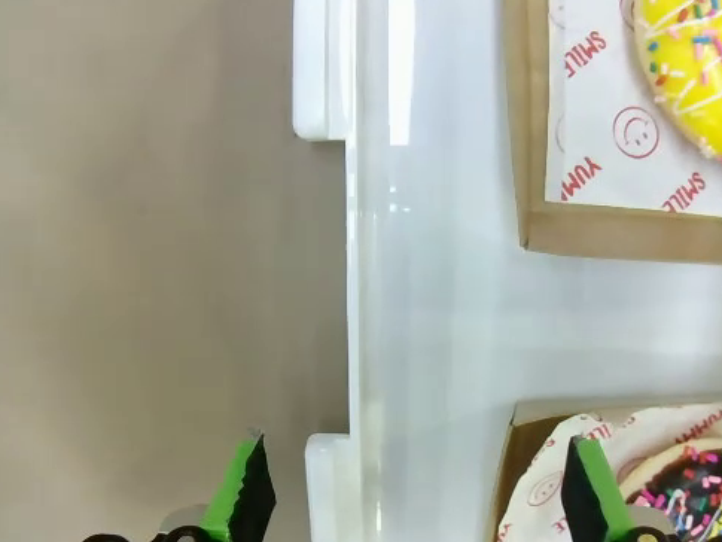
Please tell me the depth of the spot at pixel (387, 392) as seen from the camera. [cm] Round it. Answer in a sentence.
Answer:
From where the picture was taken, the spot at pixel (387, 392) is about 19cm away.
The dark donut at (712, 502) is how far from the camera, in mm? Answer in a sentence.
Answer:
The dark donut at (712, 502) lies at roughly 152mm from the camera.
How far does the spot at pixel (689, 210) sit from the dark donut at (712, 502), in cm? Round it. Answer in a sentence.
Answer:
In the real scene, the dark donut at (712, 502) and the spot at pixel (689, 210) are separated by 11cm, point to point.
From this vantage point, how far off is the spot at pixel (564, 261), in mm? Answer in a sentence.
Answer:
The camera is separated from the spot at pixel (564, 261) by 176mm.
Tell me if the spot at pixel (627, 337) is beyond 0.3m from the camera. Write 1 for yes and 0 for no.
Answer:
0
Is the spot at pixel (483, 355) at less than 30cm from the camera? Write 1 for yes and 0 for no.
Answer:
1
